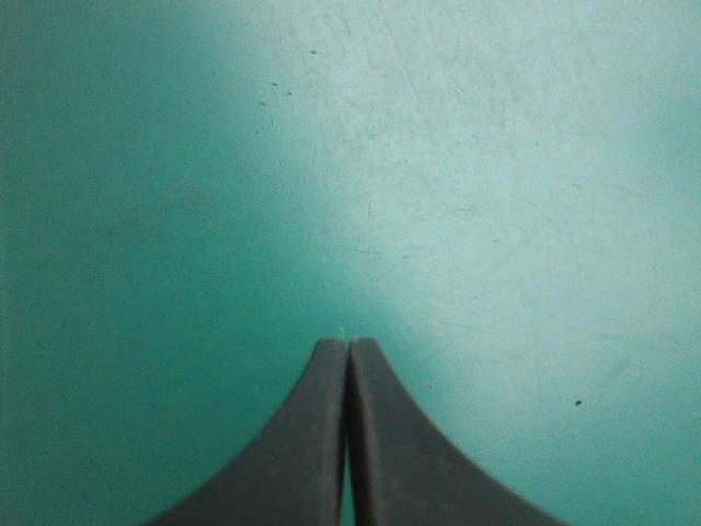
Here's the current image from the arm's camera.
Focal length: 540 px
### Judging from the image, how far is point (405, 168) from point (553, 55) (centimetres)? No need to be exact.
They're about 10 cm apart.

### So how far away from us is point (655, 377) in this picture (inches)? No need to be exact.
Roughly 11 in from the viewpoint.

